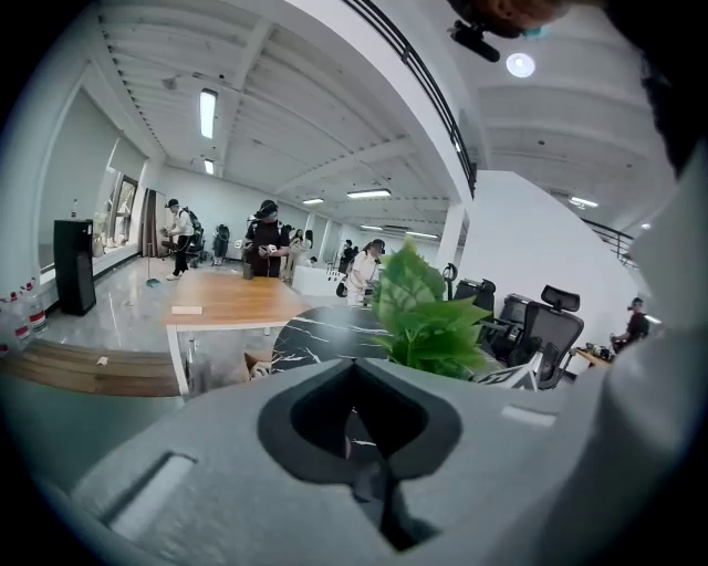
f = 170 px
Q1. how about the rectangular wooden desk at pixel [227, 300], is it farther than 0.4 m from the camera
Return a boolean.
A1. True

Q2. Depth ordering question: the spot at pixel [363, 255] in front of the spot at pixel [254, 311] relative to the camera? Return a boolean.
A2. False

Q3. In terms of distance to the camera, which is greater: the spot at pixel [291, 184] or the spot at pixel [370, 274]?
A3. spot at pixel [291, 184]

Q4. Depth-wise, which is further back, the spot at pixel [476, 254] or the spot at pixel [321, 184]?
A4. spot at pixel [321, 184]

